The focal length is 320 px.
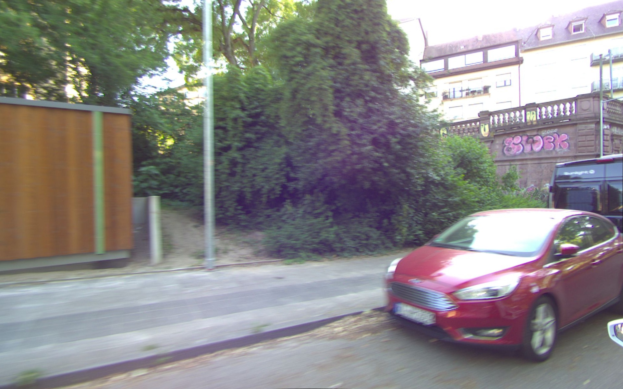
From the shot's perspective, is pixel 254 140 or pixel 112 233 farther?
pixel 254 140

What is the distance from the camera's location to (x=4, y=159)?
552 cm

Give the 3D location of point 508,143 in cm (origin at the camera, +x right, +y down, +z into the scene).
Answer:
(1287, -337, 2112)

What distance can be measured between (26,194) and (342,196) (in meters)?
7.17

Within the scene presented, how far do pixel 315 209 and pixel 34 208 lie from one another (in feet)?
19.8

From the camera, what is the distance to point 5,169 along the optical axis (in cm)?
557

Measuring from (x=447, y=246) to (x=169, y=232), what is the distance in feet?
21.5

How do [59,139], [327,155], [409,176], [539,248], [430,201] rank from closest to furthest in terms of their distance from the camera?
1. [539,248]
2. [59,139]
3. [327,155]
4. [409,176]
5. [430,201]

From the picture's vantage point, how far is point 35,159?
5744 mm

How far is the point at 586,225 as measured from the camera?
435 cm

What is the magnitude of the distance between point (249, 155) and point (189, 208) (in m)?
2.59

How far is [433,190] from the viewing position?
11319 mm

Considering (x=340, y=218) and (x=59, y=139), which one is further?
(x=340, y=218)

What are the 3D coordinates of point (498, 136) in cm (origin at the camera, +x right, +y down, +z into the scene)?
(1232, -390, 2135)

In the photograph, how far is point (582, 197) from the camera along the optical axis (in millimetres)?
6668

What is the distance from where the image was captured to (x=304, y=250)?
793 centimetres

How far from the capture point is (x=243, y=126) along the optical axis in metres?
9.63

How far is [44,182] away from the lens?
228 inches

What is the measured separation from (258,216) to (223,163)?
175 centimetres

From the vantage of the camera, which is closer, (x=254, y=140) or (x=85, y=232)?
(x=85, y=232)

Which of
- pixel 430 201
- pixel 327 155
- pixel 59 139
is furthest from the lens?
pixel 430 201

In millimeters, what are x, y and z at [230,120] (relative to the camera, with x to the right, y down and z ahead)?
(-2465, -2190, 9476)

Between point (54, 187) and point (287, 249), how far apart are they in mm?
4724
